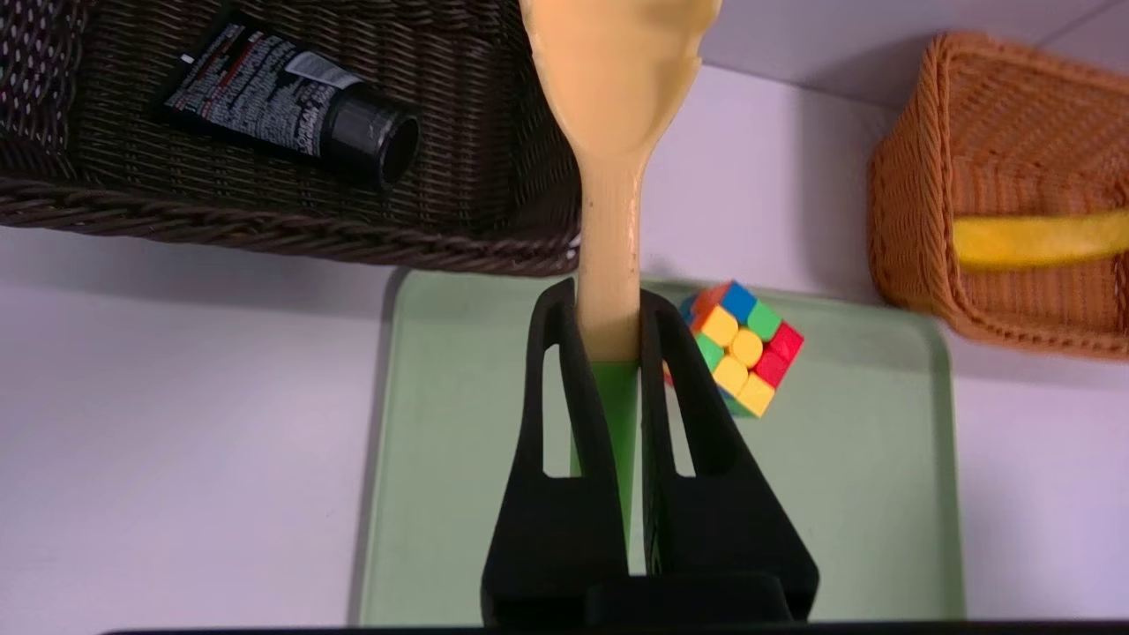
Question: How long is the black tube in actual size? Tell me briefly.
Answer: Around 13.6 cm, longest side.

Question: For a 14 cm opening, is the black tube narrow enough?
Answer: Yep

